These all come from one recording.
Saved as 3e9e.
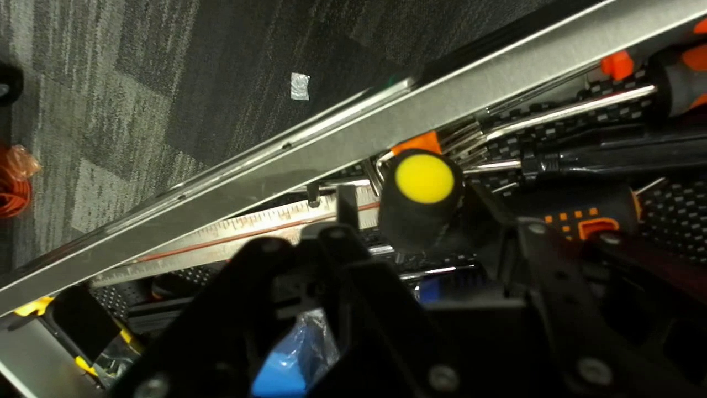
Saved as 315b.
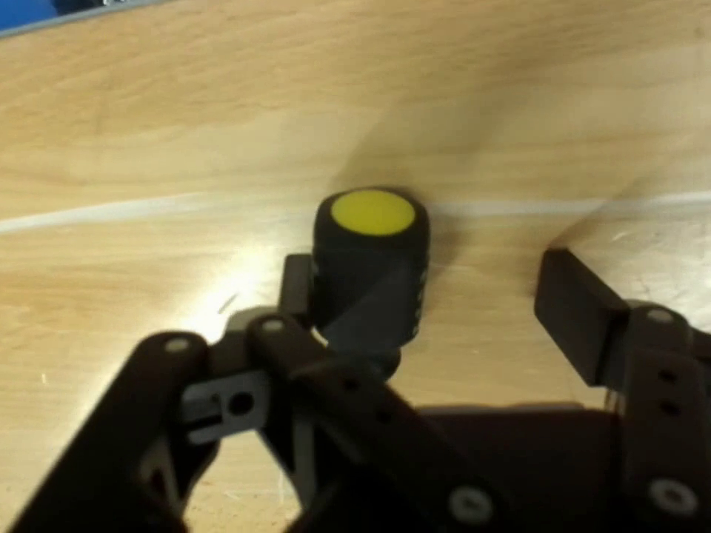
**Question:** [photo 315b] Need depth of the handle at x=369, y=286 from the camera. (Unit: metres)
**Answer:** 0.15

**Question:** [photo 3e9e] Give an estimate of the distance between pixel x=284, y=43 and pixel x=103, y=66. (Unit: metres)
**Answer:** 0.63

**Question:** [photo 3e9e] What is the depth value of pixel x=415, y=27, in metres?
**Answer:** 1.00

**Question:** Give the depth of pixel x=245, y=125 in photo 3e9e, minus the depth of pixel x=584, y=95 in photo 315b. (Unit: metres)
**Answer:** 1.07

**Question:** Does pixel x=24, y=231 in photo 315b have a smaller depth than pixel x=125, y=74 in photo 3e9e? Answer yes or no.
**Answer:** yes

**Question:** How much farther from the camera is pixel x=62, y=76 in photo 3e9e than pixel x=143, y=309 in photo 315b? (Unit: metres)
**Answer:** 1.12

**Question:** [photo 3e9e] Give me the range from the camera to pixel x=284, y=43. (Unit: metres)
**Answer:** 1.10

